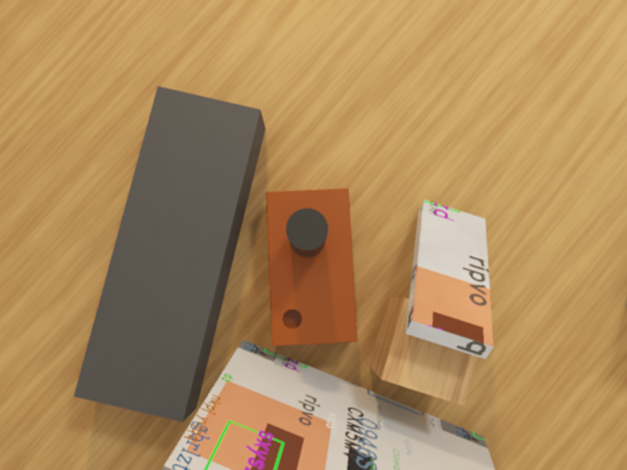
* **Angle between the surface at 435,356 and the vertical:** 90°
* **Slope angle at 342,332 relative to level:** 0°
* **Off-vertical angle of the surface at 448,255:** 44°
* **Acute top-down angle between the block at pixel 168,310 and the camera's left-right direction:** 77°
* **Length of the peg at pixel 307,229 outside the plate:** 2in
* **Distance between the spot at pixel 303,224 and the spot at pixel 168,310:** 4in
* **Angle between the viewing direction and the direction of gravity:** 6°
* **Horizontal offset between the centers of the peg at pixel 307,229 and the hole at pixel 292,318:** 2in
